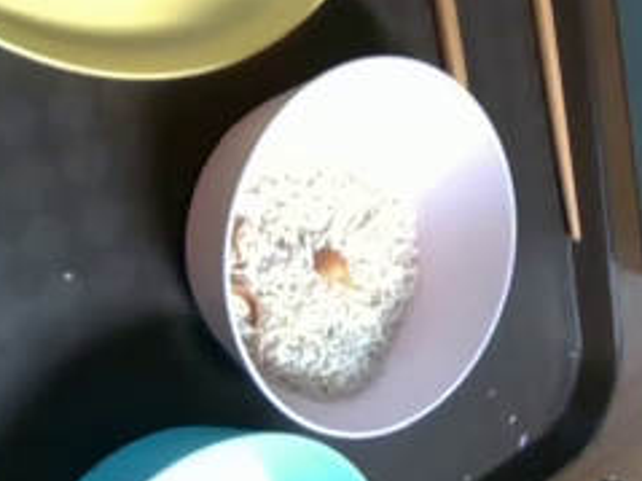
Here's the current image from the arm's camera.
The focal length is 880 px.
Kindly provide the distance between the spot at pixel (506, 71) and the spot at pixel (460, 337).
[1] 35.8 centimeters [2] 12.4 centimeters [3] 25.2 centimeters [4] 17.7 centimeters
[2]
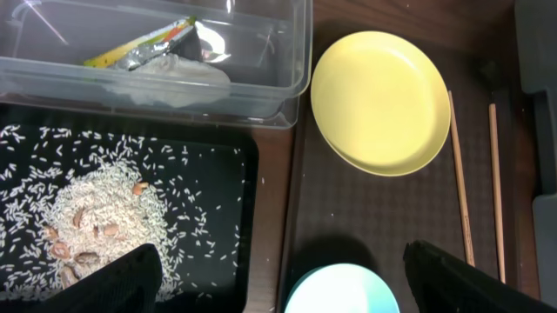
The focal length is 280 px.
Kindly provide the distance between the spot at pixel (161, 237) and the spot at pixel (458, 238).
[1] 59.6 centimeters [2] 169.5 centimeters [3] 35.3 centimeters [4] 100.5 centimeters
[3]
